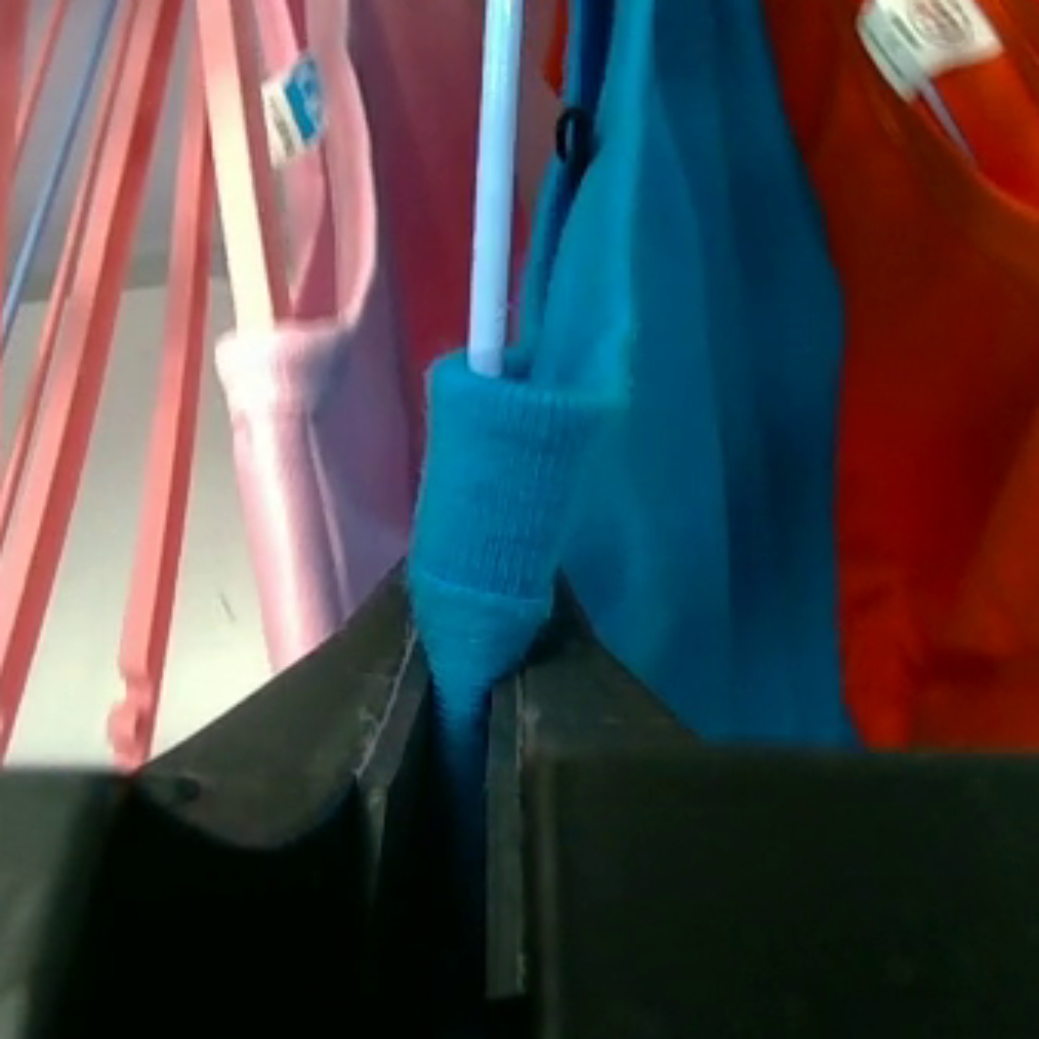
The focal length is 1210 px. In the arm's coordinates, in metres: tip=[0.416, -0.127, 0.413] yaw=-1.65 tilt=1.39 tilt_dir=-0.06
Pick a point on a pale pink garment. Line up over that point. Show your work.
Pale pink garment: pixel (287, 444)
Where the gripper would land: (611, 935)
Offset right in the picture ≈ -0.035 m
Offset up in the picture ≈ 0.032 m
Picture right, in the arm's axes = (cos(yaw), sin(yaw)) = (cos(-1.65), sin(-1.65)) = (-0.079, -0.997)
Picture up, in the arm's axes = (-sin(yaw), cos(yaw)) = (0.997, -0.079)
Move = offset right × picture right + offset up × picture up = -0.035 × (-0.079, -0.997) + 0.032 × (0.997, -0.079) = (0.035, 0.032) m
New position = tip + move = (0.416, -0.127) + (0.035, 0.032) = (0.451, -0.095) m
Distance to move = √(0.035² + 0.032²) = 0.047 m
Lined up to begin with (within 0.02 m)? 0.047 ≥ 0.02, so no
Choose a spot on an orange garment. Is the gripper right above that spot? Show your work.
Orange garment: pixel (1025, 379)
Where the gripper would land: (611, 935)
Offset right in the picture ≈ 0.113 m
Offset up in the picture ≈ 0.093 m
Picture right, in the arm's axes = (cos(yaw), sin(yaw)) = (cos(-1.65), sin(-1.65)) = (-0.079, -0.997)
Picture up, in the arm's axes = (-sin(yaw), cos(yaw)) = (0.997, -0.079)
Move = offset right × picture right + offset up × picture up = 0.113 × (-0.079, -0.997) + 0.093 × (0.997, -0.079) = (0.084, -0.120) m
New position = tip + move = (0.416, -0.127) + (0.084, -0.120) = (0.500, -0.247) m
Distance to move = √(0.084² + (-0.120)²) = 0.146 m
Lined up (within 0.02 m)? 0.146 ≥ 0.02, so no
